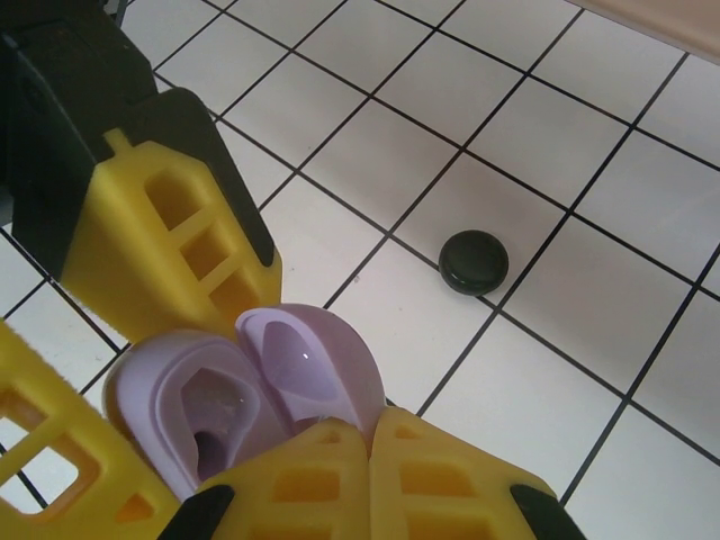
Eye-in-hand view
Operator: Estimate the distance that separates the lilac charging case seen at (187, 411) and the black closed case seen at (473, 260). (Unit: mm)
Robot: 262 millimetres.
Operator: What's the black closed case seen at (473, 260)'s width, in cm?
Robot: 4.9 centimetres.
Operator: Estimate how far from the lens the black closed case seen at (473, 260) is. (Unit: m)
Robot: 0.316 metres.
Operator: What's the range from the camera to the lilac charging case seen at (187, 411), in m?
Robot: 0.081 metres.
